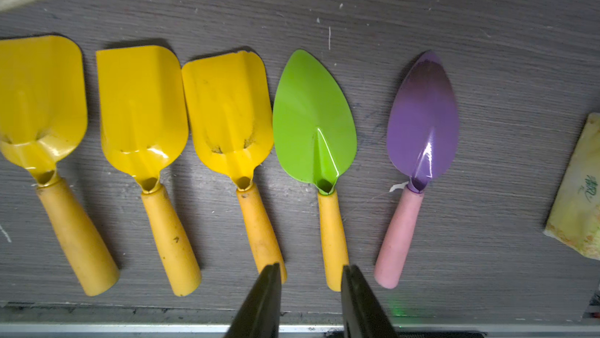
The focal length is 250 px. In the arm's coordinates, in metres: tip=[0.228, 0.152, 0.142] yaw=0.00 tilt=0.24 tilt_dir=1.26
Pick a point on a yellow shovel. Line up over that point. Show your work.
Yellow shovel: pixel (142, 101)
Going straight down, the gripper lands at: (310, 168)
Gap right in the picture ≈ -0.123 m
Gap up in the picture ≈ 0.051 m
Picture right, in the arm's axes = (cos(yaw), sin(yaw)) = (cos(0.00), sin(0.00)) = (1.000, 0.000)
Picture up, in the arm's axes = (-sin(yaw), cos(yaw)) = (0.000, 1.000)
Move = gap right · picture right + gap up · picture up = -0.123 · (1.000, 0.000) + 0.051 · (0.000, 1.000) = (-0.123, 0.051) m
New position = tip + move = (0.228, 0.152) + (-0.123, 0.051) = (0.105, 0.203) m
Length of the move = √((-0.123)² + 0.051²) = 0.133 m
Lined up before the move (within 0.02 m)? 0.133 ≥ 0.02, so no
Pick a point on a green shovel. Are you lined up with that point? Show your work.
Green shovel: pixel (313, 120)
Going straight down, the gripper lands at: (310, 168)
Gap right in the picture ≈ 0.002 m
Gap up in the picture ≈ 0.037 m
Picture right, in the arm's axes = (cos(yaw), sin(yaw)) = (cos(0.00), sin(0.00)) = (1.000, 0.000)
Picture up, in the arm's axes = (-sin(yaw), cos(yaw)) = (0.000, 1.000)
Move = gap right · picture right + gap up · picture up = 0.002 · (1.000, 0.000) + 0.037 · (0.000, 1.000) = (0.002, 0.037) m
New position = tip + move = (0.228, 0.152) + (0.002, 0.037) = (0.230, 0.189) m
Length of the move = √(0.002² + 0.037²) = 0.037 m
Lined up (within 0.02 m)? 0.037 ≥ 0.02, so no
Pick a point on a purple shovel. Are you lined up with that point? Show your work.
Purple shovel: pixel (422, 126)
Going straight down, the gripper lands at: (310, 168)
Gap right in the picture ≈ 0.086 m
Gap up in the picture ≈ 0.035 m
Picture right, in the arm's axes = (cos(yaw), sin(yaw)) = (cos(0.00), sin(0.00)) = (1.000, 0.000)
Picture up, in the arm's axes = (-sin(yaw), cos(yaw)) = (0.000, 1.000)
Move = gap right · picture right + gap up · picture up = 0.086 · (1.000, 0.000) + 0.035 · (0.000, 1.000) = (0.086, 0.035) m
New position = tip + move = (0.228, 0.152) + (0.086, 0.035) = (0.314, 0.187) m
Length of the move = √(0.086² + 0.035²) = 0.093 m
Lined up (within 0.02 m)? 0.093 ≥ 0.02, so no
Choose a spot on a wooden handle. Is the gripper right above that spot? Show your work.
Wooden handle: pixel (96, 270)
Going straight down, the gripper lands at: (310, 168)
Gap right in the picture ≈ -0.179 m
Gap up in the picture ≈ -0.081 m
Picture right, in the arm's axes = (cos(yaw), sin(yaw)) = (cos(0.00), sin(0.00)) = (1.000, 0.000)
Picture up, in the arm's axes = (-sin(yaw), cos(yaw)) = (0.000, 1.000)
Move = gap right · picture right + gap up · picture up = -0.179 · (1.000, 0.000) + (-0.081) · (0.000, 1.000) = (-0.179, -0.081) m
New position = tip + move = (0.228, 0.152) + (-0.179, -0.081) = (0.049, 0.071) m
Length of the move = √((-0.179)² + (-0.081)²) = 0.196 m
Lined up (within 0.02 m)? 0.196 ≥ 0.02, so no
